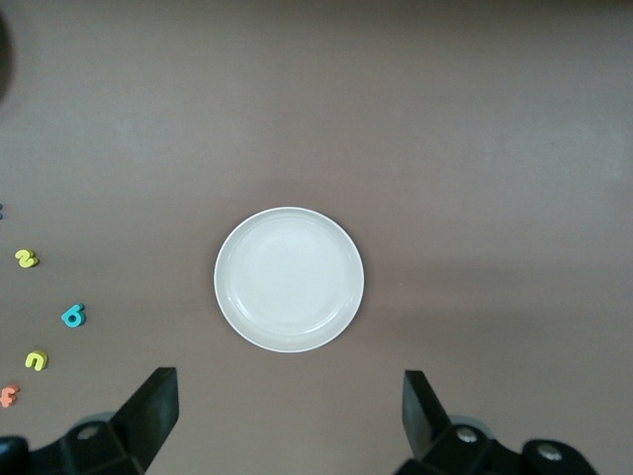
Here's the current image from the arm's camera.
From this vantage point, how far off is the spot at pixel (561, 393)? Reply in plain English.
Answer: The spot at pixel (561, 393) sits about 55.5 cm away.
Tell me the distance between the spot at pixel (515, 241) and the spot at pixel (14, 242). Reply in plain English.
Answer: Straight line: 69.4 cm.
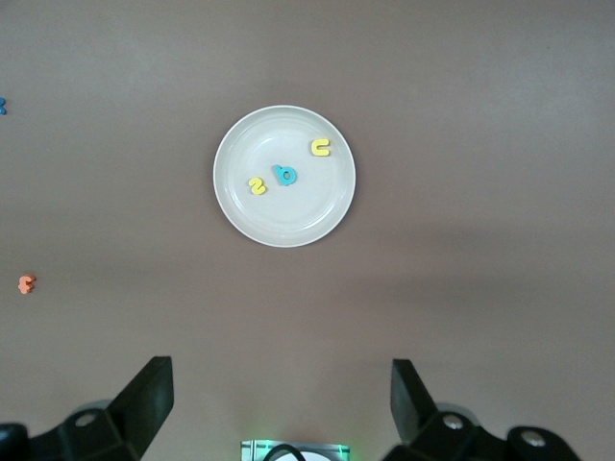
From this vantage point, how far off is the spot at pixel (517, 399)? Reply in plain English.
Answer: The spot at pixel (517, 399) sits about 63.6 cm away.
Tell me the distance between the spot at pixel (74, 379) and the spot at pixel (125, 44). Reply in plain English.
Answer: Straight line: 54.7 cm.
